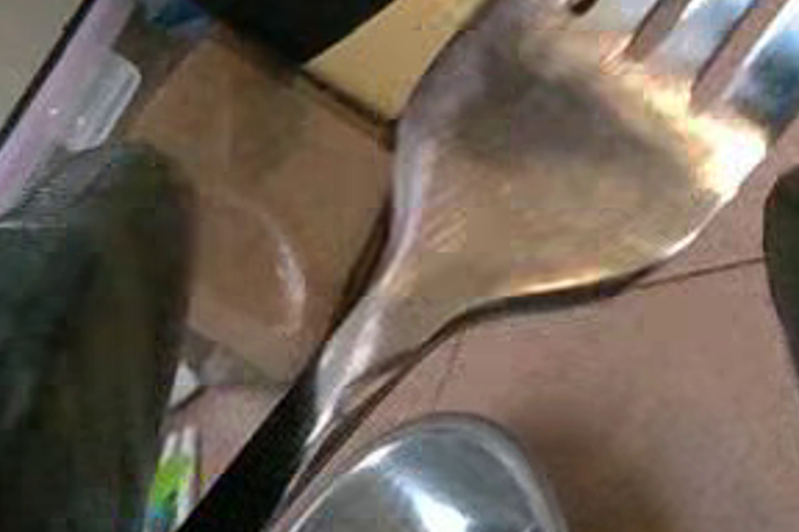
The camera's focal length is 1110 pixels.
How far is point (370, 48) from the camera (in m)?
0.416
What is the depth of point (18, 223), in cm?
7.8
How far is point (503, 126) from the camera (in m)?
0.108
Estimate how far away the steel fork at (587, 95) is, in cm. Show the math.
True span ≈ 3.1 cm
Endpoints: (476, 17), (727, 195)
Span in pixels = √((727 − 476)² + (195 − 17)²) = 308 px
Distance = focal length × true span / span in pixels = 1110 × 3.1 / 308 = 11.2 cm
